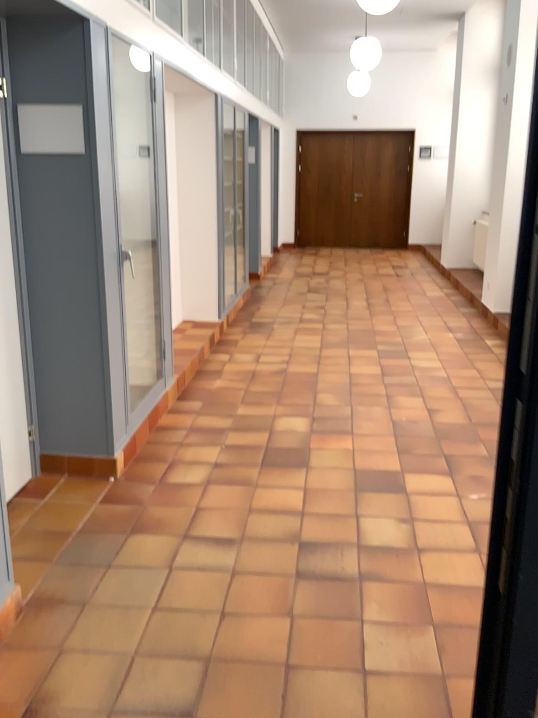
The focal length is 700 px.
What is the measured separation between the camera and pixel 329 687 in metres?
2.18

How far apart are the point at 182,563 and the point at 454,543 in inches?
45.3

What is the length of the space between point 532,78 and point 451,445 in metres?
3.31

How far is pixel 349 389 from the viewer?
4.99 m

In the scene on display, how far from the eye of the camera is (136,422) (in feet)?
14.1

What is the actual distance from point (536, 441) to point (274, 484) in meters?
2.60

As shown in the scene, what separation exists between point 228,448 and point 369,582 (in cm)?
145

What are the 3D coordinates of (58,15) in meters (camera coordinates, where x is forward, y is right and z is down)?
(2.89, -0.88, -1.43)

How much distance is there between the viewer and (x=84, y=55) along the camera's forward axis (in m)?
3.07

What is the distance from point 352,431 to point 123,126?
2.23m

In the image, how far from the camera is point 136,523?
3.14m

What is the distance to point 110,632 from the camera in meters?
2.42

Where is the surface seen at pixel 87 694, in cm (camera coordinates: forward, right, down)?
(214, -55, 101)

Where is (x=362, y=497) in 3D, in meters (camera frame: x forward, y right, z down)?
(3.41, 0.46, 0.67)

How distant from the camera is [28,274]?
340 centimetres

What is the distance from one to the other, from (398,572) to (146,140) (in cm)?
297

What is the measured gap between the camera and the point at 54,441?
142 inches

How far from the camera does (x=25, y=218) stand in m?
3.33
